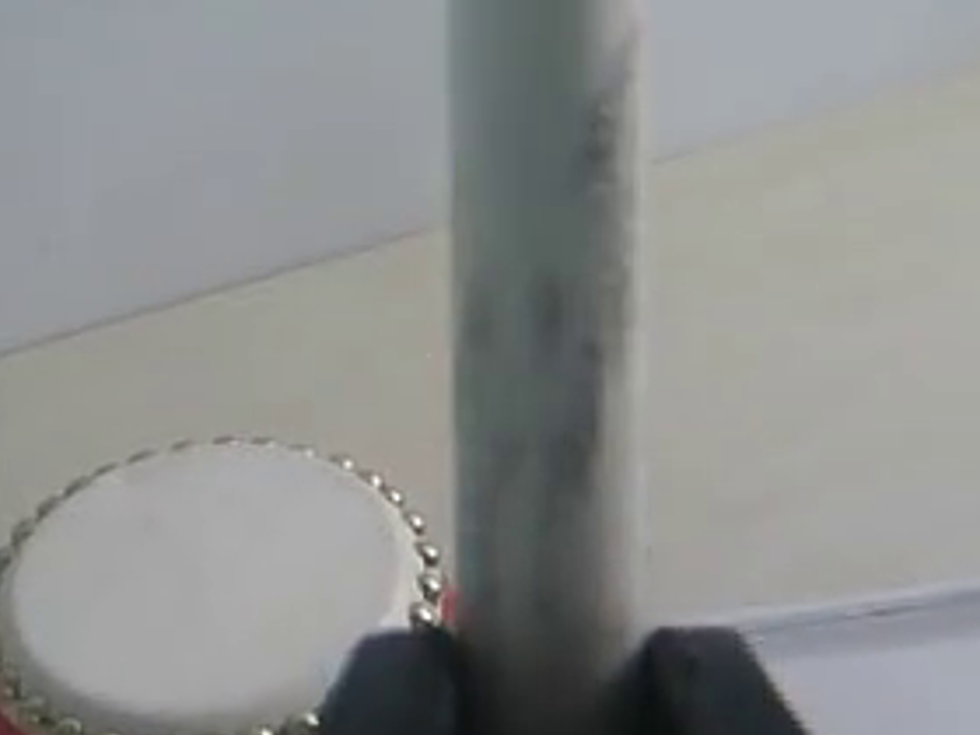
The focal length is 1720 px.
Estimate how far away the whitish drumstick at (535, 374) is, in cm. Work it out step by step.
Physical size ~ 1.1 cm
Edges: (454, 375), (633, 373)
Apparent size = sqrt((633 - 454)**2 + (375 - 373)**2) = 179 px
Distance = focal length * physical size / apparent size = 1720 * 1.1 / 179 = 10.6 cm
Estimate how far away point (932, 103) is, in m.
0.90
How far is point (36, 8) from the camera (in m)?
0.64
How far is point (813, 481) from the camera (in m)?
0.65
